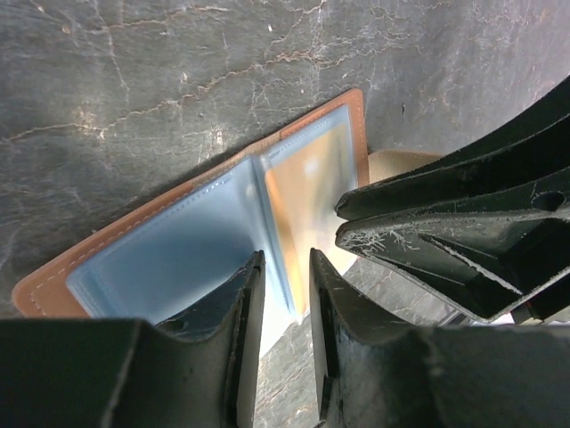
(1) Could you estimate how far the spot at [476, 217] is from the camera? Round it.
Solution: Roughly 5 in.
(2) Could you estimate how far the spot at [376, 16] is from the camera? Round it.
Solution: Roughly 7 in.
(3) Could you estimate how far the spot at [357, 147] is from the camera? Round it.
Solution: Roughly 7 in.
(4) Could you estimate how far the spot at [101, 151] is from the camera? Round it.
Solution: Roughly 4 in.
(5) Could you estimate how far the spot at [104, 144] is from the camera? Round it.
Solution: Roughly 4 in.
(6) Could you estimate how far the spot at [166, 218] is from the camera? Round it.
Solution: Roughly 5 in.
